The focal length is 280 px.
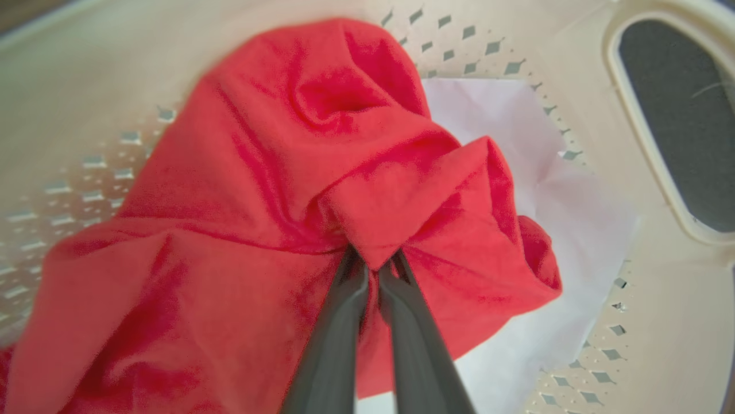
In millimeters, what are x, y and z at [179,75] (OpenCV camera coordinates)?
(-60, -47, 87)

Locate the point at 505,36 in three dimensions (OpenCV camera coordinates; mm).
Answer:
(55, -74, 109)

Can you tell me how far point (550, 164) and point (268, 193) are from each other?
133 millimetres

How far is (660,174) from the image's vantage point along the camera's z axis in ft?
0.35

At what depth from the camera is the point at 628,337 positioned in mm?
132

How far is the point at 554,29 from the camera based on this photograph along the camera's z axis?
9.9cm

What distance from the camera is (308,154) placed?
0.10 metres

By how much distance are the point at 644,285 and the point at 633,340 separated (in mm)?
28

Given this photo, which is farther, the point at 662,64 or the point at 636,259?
the point at 636,259

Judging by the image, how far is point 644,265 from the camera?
125mm

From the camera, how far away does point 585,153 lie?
4.78 inches

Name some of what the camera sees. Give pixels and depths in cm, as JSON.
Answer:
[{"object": "basket", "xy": [574, 52], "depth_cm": 10.1}, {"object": "plain red garment", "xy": [258, 190], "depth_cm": 10.3}, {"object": "pale sheet", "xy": [517, 115], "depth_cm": 13.3}]

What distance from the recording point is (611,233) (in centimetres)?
13.1

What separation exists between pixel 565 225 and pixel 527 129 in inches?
2.22

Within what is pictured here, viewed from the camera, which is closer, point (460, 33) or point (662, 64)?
point (662, 64)

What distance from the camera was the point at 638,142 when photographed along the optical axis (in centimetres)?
10.6

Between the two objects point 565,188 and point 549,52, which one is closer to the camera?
point 549,52

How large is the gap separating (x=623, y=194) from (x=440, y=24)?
0.11m
